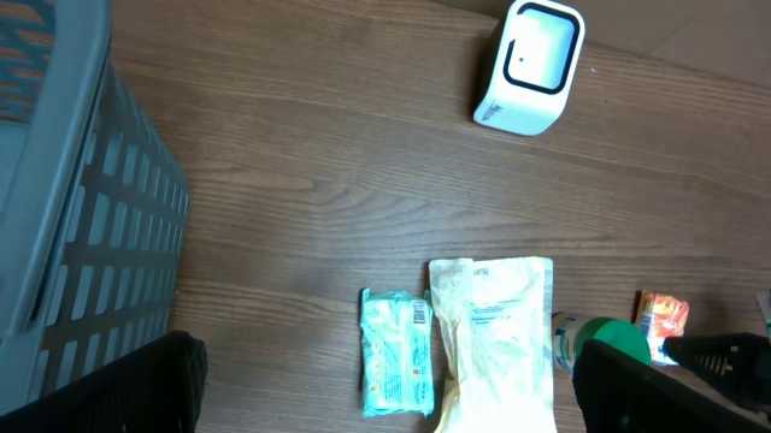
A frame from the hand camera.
Operator: To protect a centred gripper from the white barcode scanner, on which side should a bumper pad go, left or right? Format: JSON
Robot: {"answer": "right"}
Operator: Looking at this photo's reflection in a mirror, which side of the picture is the white barcode scanner on, right or left? Format: JSON
Robot: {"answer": "left"}
Operator: Which side of the image centre has room free of the grey basket at column 94, row 184, left or right? Format: JSON
Robot: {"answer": "right"}
